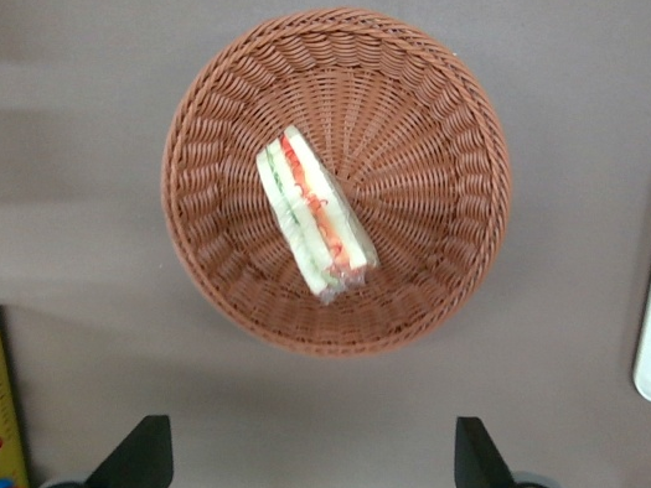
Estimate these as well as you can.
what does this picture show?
it shows a wrapped sandwich in a round woven basket on a grey surface, with a gripper's dark fingers at the bottom.
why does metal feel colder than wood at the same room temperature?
metal conducts heat away from your skin faster than wood does.
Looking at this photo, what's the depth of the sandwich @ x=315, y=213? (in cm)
The depth is 37.1 centimetres.
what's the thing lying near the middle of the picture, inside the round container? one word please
sandwich
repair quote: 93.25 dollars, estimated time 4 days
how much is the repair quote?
93.25 dollars
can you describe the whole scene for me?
a round brown wicker basket sits on a plain grey surface, seen from above, with a wrapped sandwich lying inside it. two dark gripper fingers poke in at the bottom edge. there's also a bit of something yellow at the lower left and a white rounded thing at the right edge.
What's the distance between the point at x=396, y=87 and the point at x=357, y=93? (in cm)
About 3.4 centimetres apart.
